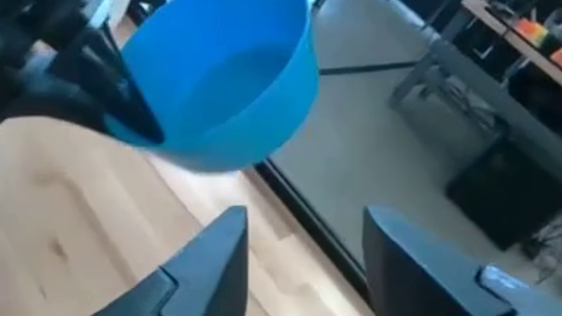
* **nearer item, the spot at (537,133) vs the spot at (292,225):** the spot at (292,225)
* **the spot at (524,113) distance to camera:** 274.3 cm
* **the spot at (57,155) depth (from camera):** 48.0 cm
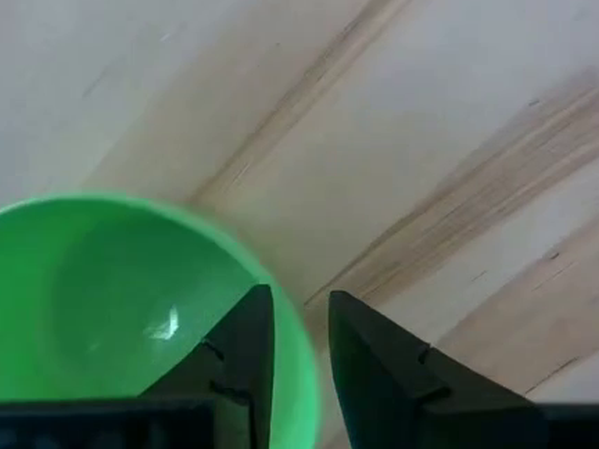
* **the spot at (82,155) distance to camera:** 14.8 cm
* **the spot at (45,291) depth (from camera):** 15.1 cm
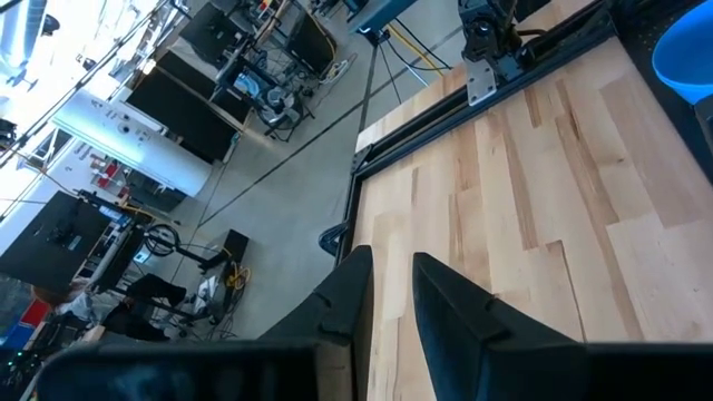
* **the spot at (186,304) distance to camera:** 346.3 cm
* **the spot at (202,247) depth (from camera):** 364.1 cm
